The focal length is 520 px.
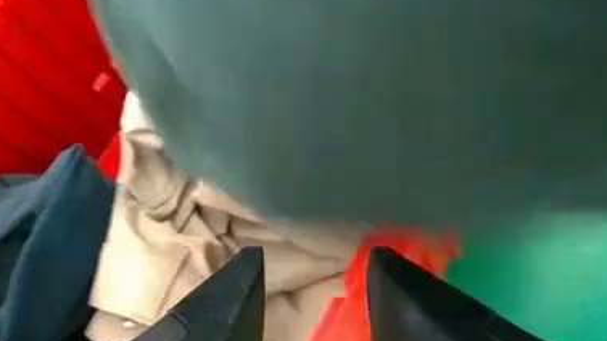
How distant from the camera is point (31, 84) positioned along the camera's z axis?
0.494 m

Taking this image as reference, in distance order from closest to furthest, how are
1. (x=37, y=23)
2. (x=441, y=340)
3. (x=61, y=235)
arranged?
(x=441, y=340) → (x=61, y=235) → (x=37, y=23)

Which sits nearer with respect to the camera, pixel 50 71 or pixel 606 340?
pixel 606 340

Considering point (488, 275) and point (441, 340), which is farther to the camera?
point (488, 275)

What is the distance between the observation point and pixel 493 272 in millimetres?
417

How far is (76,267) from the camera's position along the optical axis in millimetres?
342

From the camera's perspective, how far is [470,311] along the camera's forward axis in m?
0.077

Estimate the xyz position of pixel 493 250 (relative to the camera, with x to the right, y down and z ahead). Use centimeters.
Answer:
(15.1, 6.4, 42.6)

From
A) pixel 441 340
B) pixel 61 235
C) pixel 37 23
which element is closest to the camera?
pixel 441 340

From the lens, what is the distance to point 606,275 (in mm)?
388

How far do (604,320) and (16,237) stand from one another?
1.388 feet

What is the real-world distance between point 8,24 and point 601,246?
537mm

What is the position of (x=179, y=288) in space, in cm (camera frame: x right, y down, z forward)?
(-8.2, 7.8, 33.6)

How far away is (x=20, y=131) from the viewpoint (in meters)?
0.492

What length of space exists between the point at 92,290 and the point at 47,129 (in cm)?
23.6

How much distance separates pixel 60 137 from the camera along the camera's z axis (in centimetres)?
52.7

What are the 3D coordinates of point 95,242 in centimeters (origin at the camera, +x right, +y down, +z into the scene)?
(-14.6, 5.0, 35.6)

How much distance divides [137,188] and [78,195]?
4.7 centimetres

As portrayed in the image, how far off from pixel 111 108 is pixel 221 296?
0.540m

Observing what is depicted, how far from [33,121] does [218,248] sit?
0.262 meters

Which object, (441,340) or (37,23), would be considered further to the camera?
(37,23)

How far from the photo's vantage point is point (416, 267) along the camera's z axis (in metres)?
0.094

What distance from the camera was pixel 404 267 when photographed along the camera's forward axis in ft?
0.315
